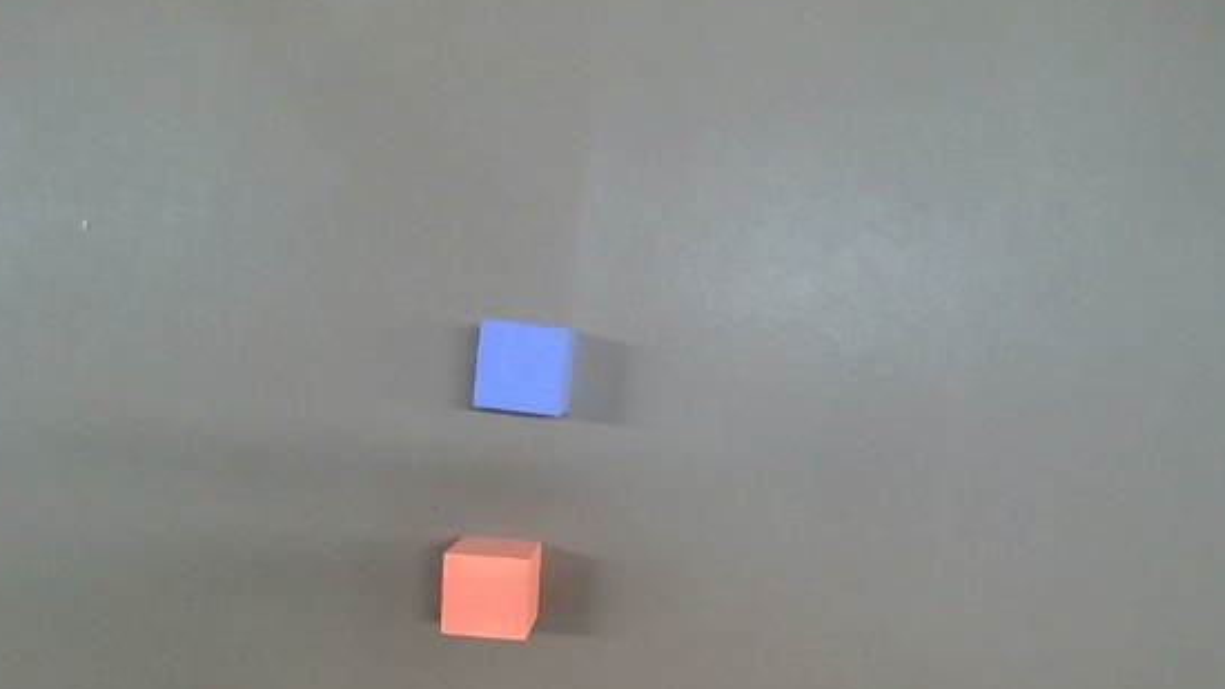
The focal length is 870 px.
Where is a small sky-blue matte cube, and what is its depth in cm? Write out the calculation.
Location: (522, 360)
Endpoints: (478, 363), (571, 372)
Size in pixels = sqrt((571 - 478)**2 + (372 - 363)**2) = 93 px
Physical size ~ 6.4 cm
Distance = focal length * physical size / size in pixels = 870 * 6.4 / 93 = 59.9 cm
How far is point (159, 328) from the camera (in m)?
0.658
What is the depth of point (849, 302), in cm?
64.0
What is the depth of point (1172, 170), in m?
0.618
